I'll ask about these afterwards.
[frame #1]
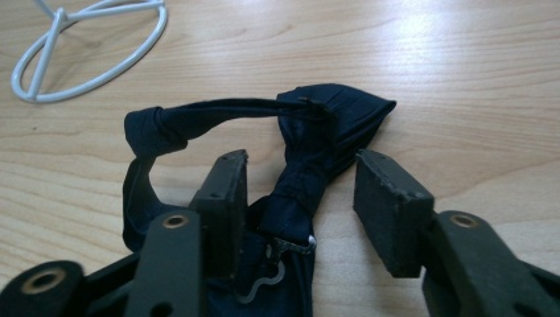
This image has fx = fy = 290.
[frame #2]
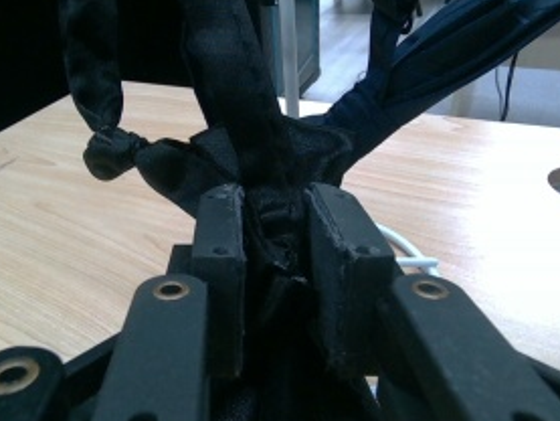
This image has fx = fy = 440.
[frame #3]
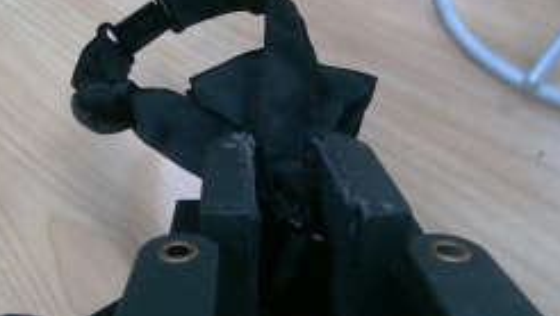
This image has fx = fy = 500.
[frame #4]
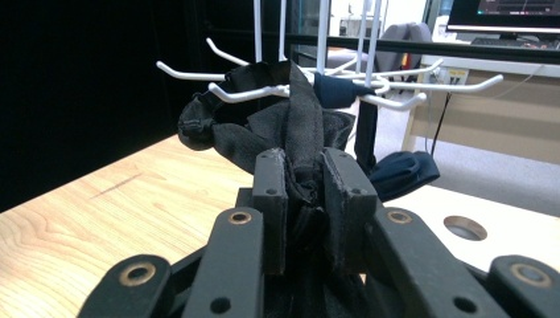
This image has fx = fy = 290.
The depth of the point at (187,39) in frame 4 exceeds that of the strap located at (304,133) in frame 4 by one hundred twenty-six centimetres.
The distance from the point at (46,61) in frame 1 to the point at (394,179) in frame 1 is twenty-five centimetres.
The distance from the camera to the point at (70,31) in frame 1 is twenty-seven centimetres.
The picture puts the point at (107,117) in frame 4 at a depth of one hundred fourteen centimetres.
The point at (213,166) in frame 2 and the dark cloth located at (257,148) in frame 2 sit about two centimetres from each other.
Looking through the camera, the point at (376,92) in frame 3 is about nineteen centimetres away.
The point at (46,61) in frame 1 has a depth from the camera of twenty-one centimetres.
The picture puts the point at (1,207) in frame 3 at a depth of sixteen centimetres.
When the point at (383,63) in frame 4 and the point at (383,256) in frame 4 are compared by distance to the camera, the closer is the point at (383,256) in frame 4.
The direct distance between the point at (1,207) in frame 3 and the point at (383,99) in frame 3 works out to fourteen centimetres.
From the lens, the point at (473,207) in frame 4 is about forty-one centimetres away.
